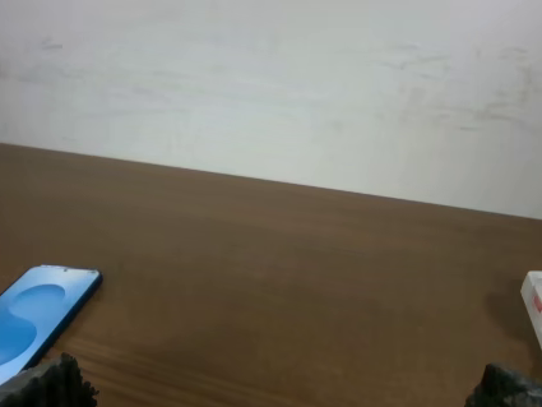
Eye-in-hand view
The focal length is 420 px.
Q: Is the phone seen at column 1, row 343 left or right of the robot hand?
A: left
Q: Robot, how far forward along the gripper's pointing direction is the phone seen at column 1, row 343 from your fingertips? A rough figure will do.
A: around 7 inches
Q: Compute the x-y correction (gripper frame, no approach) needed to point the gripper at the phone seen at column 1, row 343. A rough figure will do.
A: left by 9 inches, down by 6 inches
